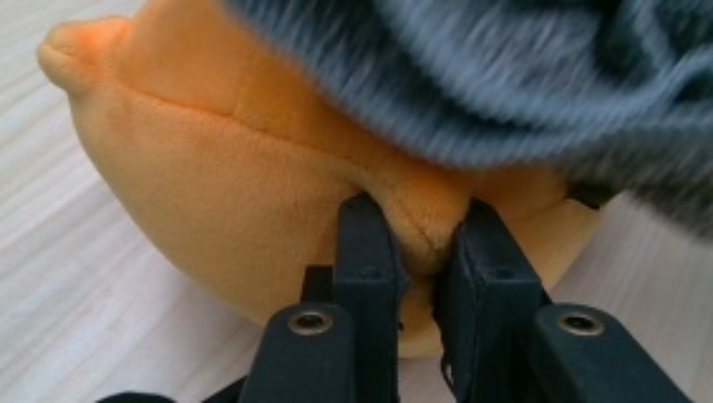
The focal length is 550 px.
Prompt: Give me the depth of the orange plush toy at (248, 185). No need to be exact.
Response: 10 centimeters

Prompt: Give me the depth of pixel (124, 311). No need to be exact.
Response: 17 centimeters

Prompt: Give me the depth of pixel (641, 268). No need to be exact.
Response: 19 centimeters

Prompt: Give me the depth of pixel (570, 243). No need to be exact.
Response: 13 centimeters

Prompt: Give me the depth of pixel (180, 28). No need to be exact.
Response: 10 centimeters

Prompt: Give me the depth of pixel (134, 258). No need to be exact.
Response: 18 centimeters

